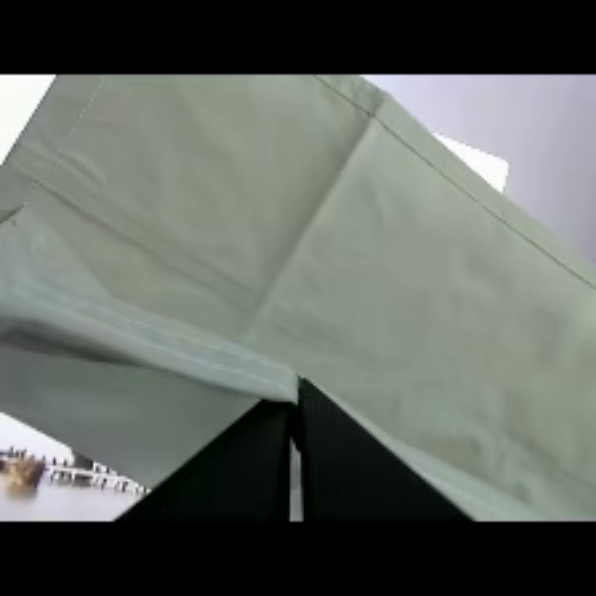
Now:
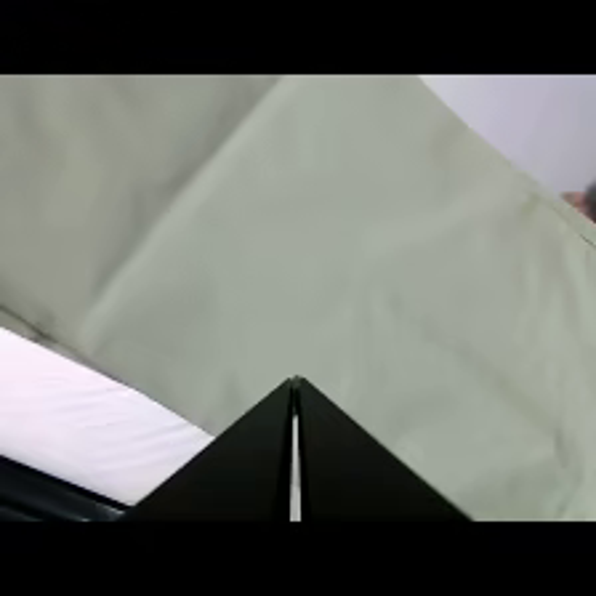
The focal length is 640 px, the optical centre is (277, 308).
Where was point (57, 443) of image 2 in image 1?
out of view
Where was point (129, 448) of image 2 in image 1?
out of view
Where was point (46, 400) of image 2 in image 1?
out of view
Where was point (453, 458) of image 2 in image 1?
out of view
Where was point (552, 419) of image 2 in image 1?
out of view
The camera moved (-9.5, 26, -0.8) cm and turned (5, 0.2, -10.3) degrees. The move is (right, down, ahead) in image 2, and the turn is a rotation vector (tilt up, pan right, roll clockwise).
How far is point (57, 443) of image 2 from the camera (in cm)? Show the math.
Match in image 1: out of view, so can't triangulate
Depth: about 30.7 cm
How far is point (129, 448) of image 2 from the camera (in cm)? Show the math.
Match in image 1: out of view, so can't triangulate
Depth: about 31.6 cm
